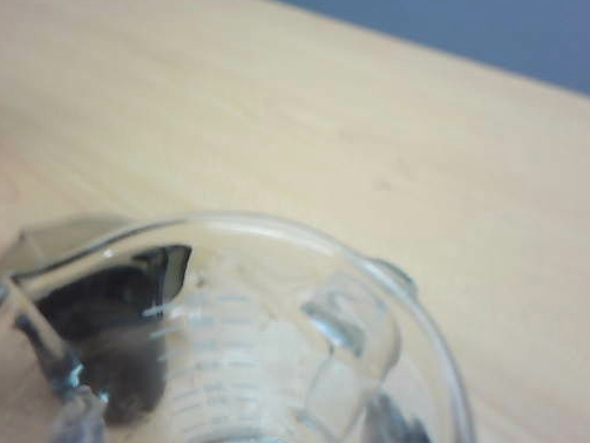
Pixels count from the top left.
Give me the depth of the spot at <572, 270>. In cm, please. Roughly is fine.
30 centimetres.

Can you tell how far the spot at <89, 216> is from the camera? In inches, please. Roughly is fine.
11 inches.

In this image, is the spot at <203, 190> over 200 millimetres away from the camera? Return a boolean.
True

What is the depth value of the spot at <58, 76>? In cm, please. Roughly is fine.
41 centimetres.

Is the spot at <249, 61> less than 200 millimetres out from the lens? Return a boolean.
False

